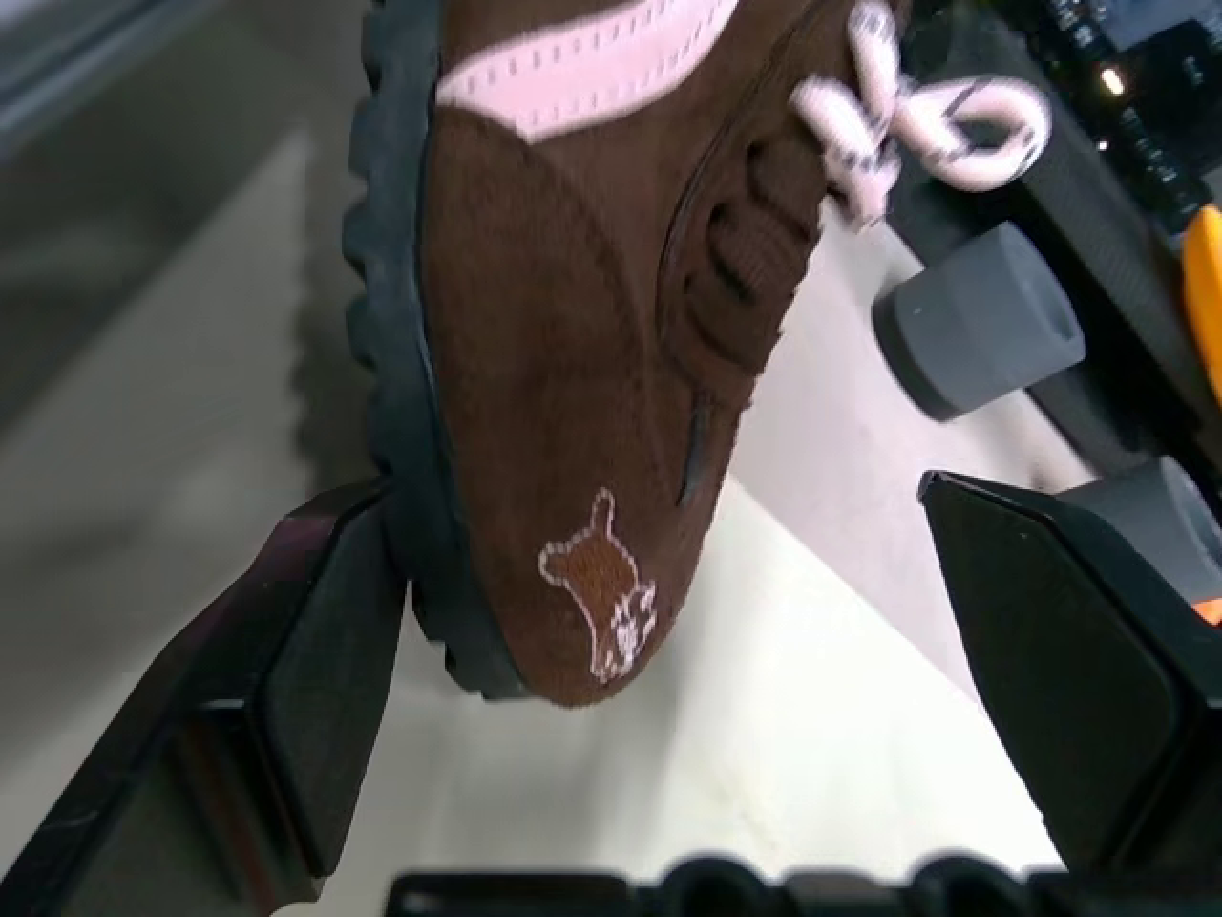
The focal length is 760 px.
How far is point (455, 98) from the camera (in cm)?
8.4
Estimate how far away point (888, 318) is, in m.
0.30
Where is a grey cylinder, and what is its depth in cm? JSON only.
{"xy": [982, 325], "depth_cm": 28.2}
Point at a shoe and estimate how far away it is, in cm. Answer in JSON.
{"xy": [583, 234], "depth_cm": 9.1}
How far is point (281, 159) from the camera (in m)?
0.14
